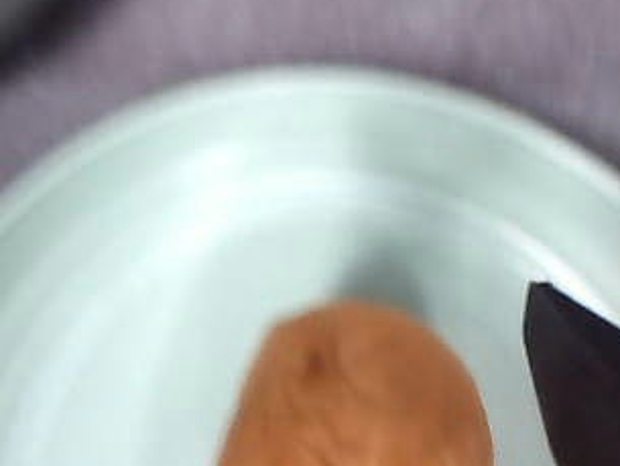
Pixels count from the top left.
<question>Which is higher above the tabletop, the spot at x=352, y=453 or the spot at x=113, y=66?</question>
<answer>the spot at x=352, y=453</answer>
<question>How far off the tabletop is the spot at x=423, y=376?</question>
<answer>0.046 m</answer>
